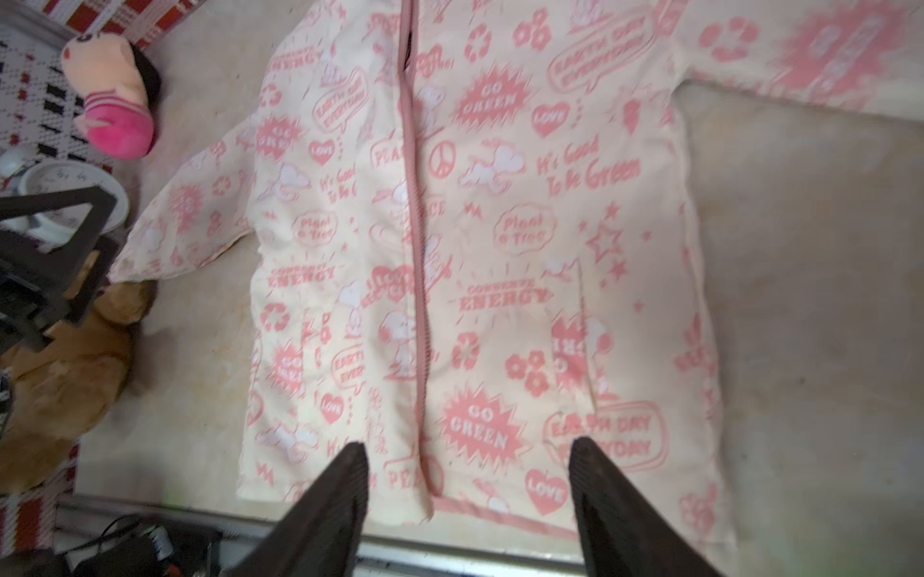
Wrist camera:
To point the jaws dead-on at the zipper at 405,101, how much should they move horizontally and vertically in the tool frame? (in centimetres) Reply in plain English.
The in-plane displacement from the gripper axis to the zipper at 405,101 amounts to 5.8 centimeters to the left and 9.6 centimeters up.
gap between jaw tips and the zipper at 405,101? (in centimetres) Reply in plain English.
The fingertips are 30.7 centimeters from the zipper at 405,101.
